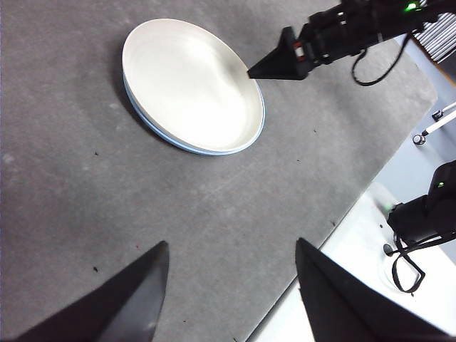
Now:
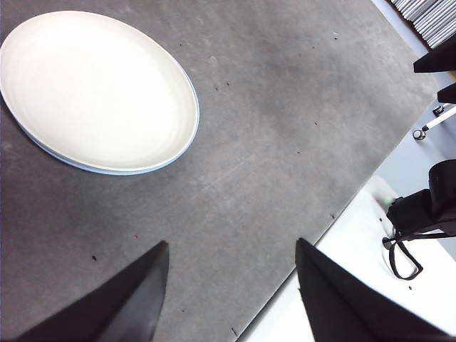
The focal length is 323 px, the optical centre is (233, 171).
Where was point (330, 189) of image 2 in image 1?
[330, 197]
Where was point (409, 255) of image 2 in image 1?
[410, 261]
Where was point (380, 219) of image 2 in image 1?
[381, 226]
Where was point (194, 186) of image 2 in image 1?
[195, 195]
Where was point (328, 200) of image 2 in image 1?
[328, 207]
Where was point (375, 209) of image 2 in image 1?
[375, 215]
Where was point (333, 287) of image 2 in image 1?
on the gripper
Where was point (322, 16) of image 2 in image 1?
hidden
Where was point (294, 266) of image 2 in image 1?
[295, 274]
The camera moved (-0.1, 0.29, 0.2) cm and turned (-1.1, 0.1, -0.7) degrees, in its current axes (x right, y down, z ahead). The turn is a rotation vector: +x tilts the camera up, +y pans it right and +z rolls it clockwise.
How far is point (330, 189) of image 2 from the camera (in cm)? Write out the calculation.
Match in image 1: (330, 197)
Lens distortion: small
With the camera's turn undone = (330, 197) rotated by (1.1, -0.1, 0.7) degrees = (329, 192)
Shift in y = 192 - 189 = 3 px, too small to triangulate
Depth by eye ≈ 49.5 cm
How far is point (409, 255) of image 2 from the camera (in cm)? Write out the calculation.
Match in image 1: (410, 261)
Lens distortion: small
With the camera's turn undone = (410, 261) rotated by (1.1, -0.1, 0.7) degrees = (407, 256)
Shift in x = 407 - 409 = -2 px, too small to triangulate
Depth by eye ≈ 51.8 cm
